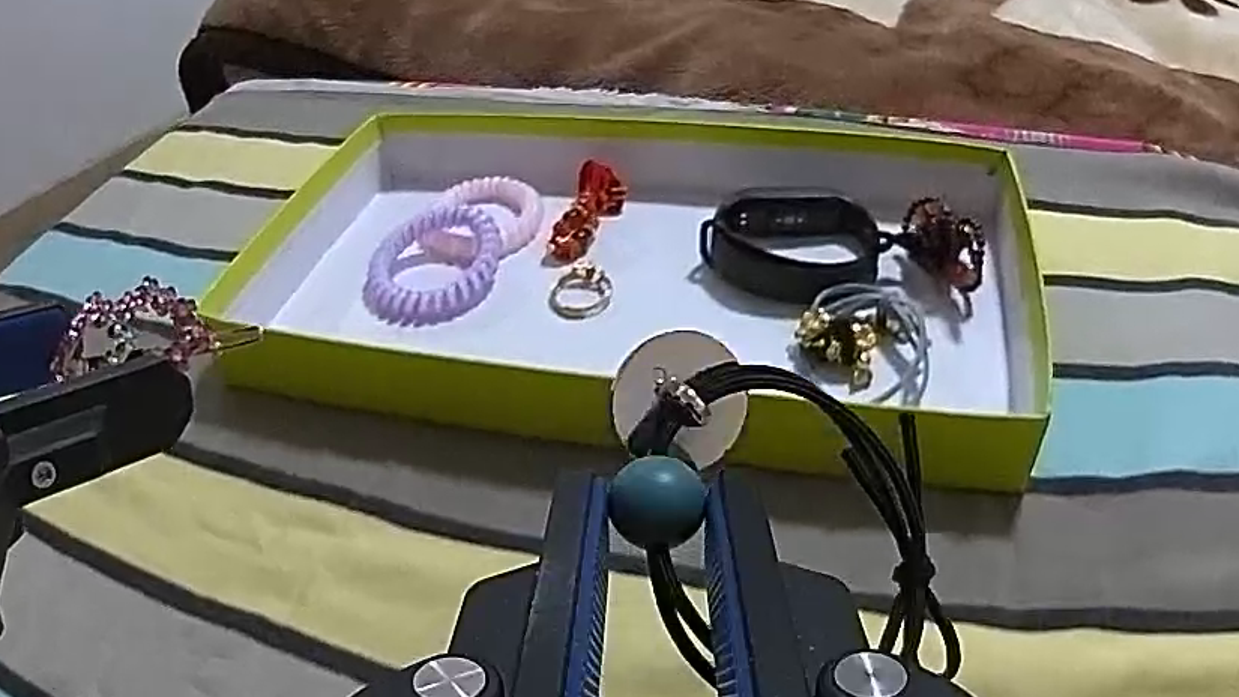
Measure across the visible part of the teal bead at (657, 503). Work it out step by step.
Physical span: about 1.2 cm
Endpoints: (657, 455), (657, 547)
Apparent span = 547 - 455 = 92 px
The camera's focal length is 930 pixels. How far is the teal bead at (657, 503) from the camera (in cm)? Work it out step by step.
Distance = focal length * physical span / apparent span = 930 * 1.2 / 92 = 12.1 cm
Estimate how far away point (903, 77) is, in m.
0.60
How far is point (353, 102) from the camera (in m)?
0.49
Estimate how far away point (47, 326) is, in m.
0.18
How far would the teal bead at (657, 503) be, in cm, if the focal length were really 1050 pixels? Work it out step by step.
Distance = focal length * physical span / apparent span = 1050 * 1.2 / 92 = 13.7 cm
